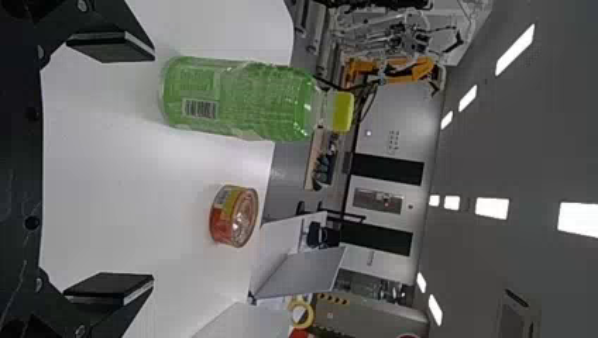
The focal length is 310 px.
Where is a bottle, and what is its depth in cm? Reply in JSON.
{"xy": [254, 102], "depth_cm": 22.0}
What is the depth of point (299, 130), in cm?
23.2
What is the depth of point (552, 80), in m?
3.521
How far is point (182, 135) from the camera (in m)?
0.288
